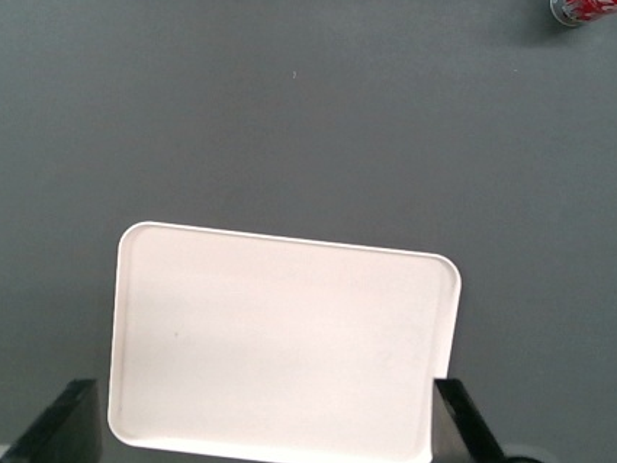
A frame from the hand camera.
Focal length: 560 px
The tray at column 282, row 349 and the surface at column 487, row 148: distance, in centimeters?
31
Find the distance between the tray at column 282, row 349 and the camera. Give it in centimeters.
63
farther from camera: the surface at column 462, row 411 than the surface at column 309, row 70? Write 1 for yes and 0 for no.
0
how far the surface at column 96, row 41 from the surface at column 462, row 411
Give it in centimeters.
57
